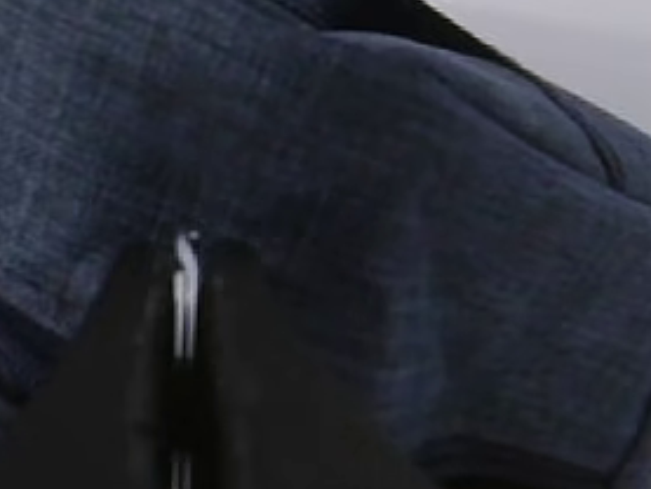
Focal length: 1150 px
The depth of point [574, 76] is 31.5 centimetres.
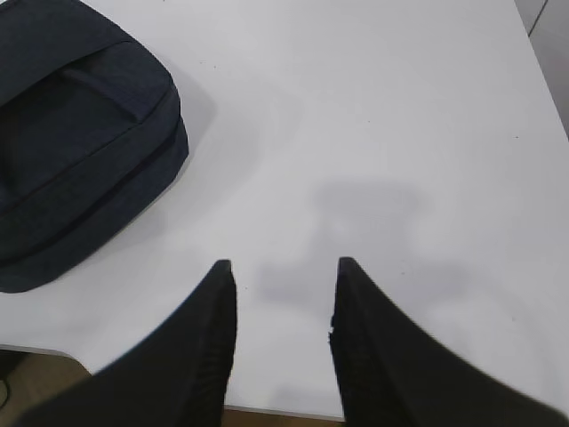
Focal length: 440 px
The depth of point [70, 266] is 38.5 centimetres.
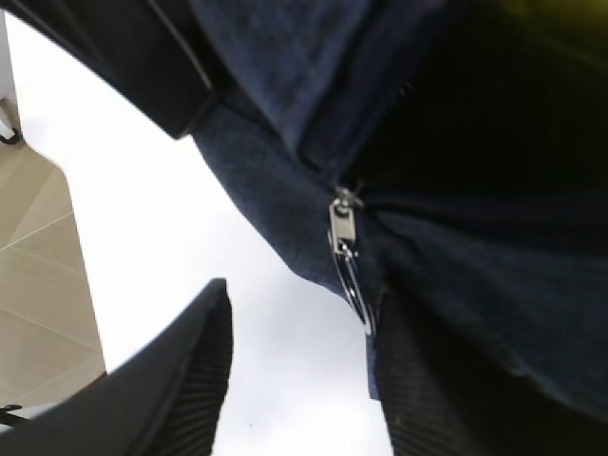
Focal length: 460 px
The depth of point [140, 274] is 26.0 centimetres.
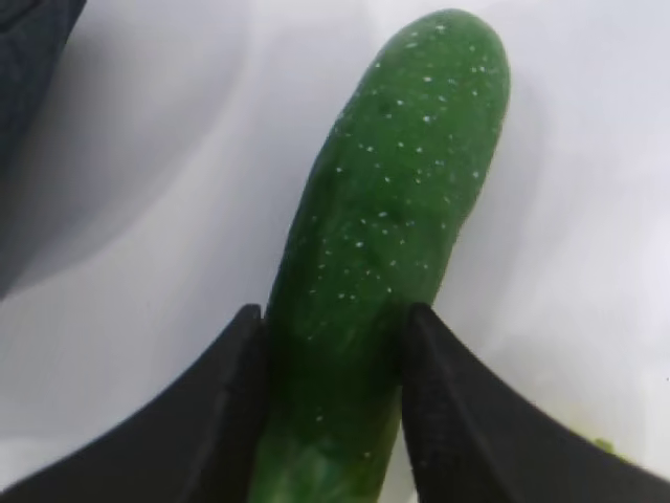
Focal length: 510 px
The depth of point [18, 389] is 18.7 centimetres.
